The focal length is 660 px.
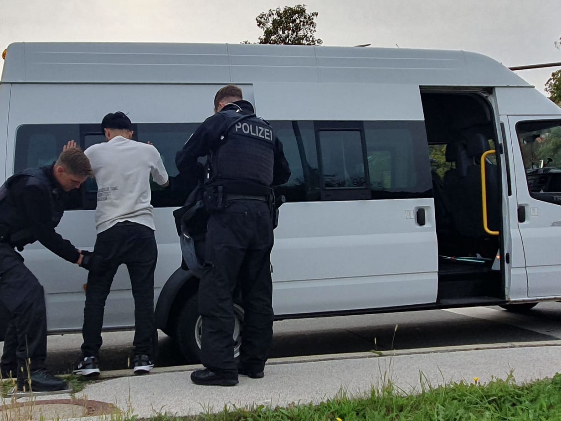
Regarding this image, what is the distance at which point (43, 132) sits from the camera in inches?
203

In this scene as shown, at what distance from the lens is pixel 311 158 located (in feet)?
18.8

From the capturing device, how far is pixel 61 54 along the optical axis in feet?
17.2

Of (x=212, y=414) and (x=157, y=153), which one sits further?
(x=157, y=153)

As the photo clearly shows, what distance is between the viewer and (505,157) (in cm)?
646

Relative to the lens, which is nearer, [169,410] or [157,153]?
[169,410]

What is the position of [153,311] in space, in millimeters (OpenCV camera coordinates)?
(-967, 768, 4953)

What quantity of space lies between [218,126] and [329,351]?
2.98 m

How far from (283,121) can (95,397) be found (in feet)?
9.14

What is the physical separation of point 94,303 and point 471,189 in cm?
404

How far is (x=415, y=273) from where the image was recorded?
19.6 feet

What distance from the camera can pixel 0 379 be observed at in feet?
14.8

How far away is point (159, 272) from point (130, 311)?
39cm

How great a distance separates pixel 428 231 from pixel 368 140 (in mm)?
988

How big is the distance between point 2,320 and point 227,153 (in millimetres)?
2161

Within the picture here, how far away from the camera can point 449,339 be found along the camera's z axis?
22.9ft

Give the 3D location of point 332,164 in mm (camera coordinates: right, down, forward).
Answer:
(451, -403, 5780)

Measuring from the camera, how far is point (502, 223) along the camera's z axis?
21.2ft

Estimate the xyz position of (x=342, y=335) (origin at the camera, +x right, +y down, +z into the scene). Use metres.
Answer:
(0.68, 1.39, 7.33)

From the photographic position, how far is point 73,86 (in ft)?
17.2

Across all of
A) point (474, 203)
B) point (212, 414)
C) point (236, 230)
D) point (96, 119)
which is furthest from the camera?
point (474, 203)

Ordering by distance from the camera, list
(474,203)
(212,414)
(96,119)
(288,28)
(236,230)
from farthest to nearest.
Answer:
(288,28) > (474,203) > (96,119) > (236,230) > (212,414)
